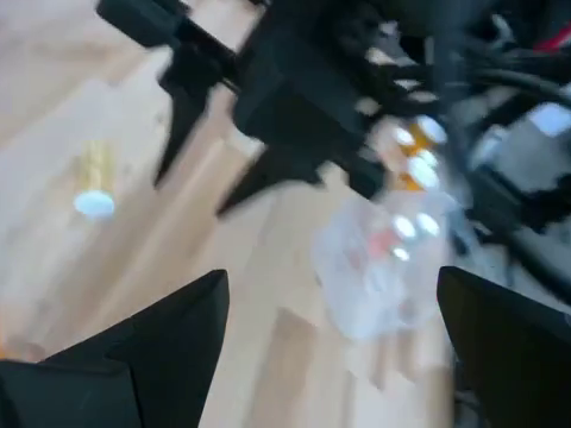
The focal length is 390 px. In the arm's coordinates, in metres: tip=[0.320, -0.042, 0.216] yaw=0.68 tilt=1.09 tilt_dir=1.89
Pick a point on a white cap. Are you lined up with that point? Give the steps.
White cap: at (93, 202)
Going straight down, the gripper lands at: (126, 410)
Error right in the image ≈ -0.067 m
Error up in the image ≈ 0.139 m
Image right, in the arm's axes = (cos(yaw), sin(yaw)) = (cos(0.68), sin(0.68)) = (0.778, 0.629)
Image up, in the arm's axes = (-sin(yaw), cos(yaw)) = (-0.629, 0.778)
Move = error right × image right + error up × image up = -0.067 × (0.778, 0.629) + 0.139 × (-0.629, 0.778) = (-0.140, 0.066) m
Target = tip + move = (0.320, -0.042) + (-0.140, 0.066) = (0.180, 0.024) m
Length of the move = √((-0.140)² + 0.066²) = 0.155 m
Lined up (within 0.02 m)? 0.155 ≥ 0.02, so no
